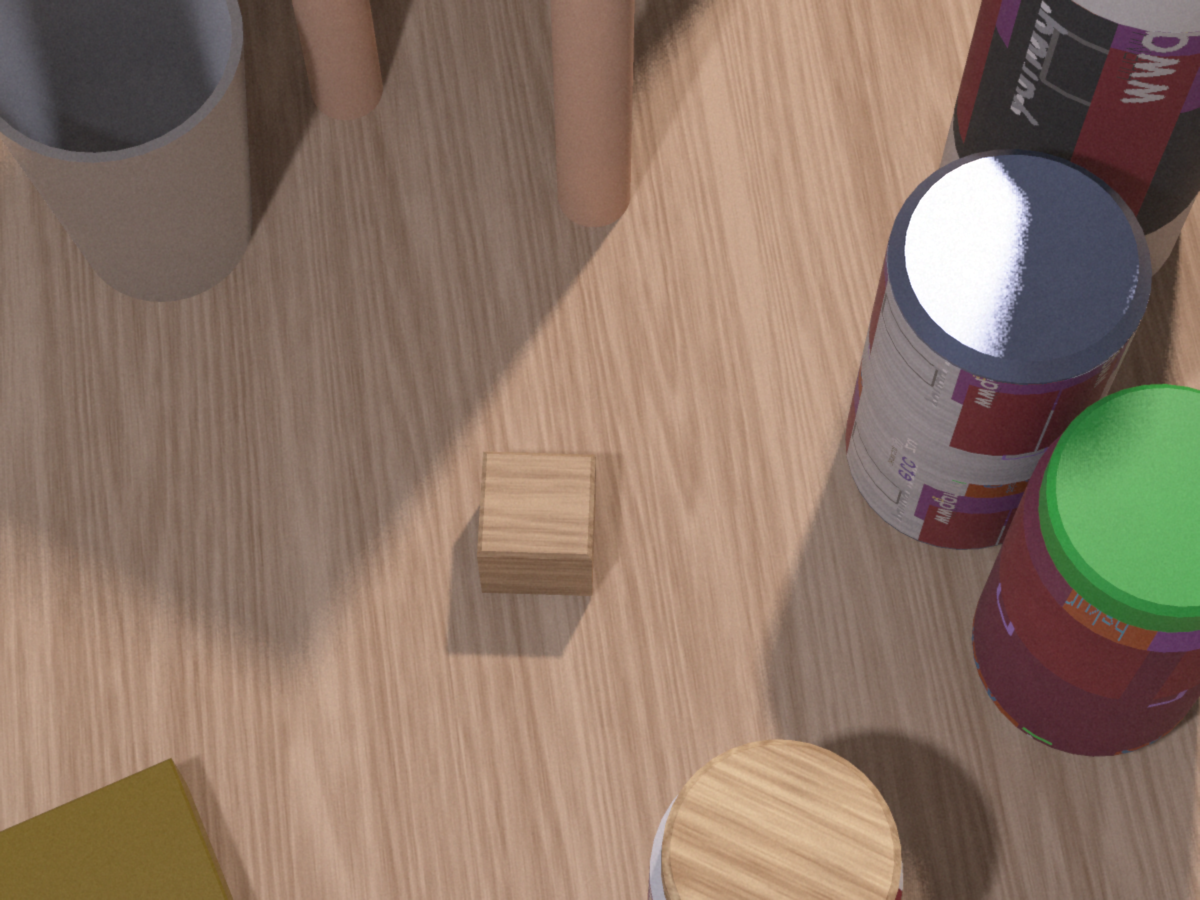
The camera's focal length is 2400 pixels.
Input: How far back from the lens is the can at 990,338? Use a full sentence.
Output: The camera's distance to the can at 990,338 comes out to 58.7 cm.
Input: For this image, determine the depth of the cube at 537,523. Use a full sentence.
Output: The depth at the cube at 537,523 is 66.5 cm.
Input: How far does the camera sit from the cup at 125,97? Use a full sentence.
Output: In this image, the depth of the cup at 125,97 is roughly 71.8 cm.
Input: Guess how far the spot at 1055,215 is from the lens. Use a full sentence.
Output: Seen from the camera, the spot at 1055,215 lies at a depth of 60.1 cm.
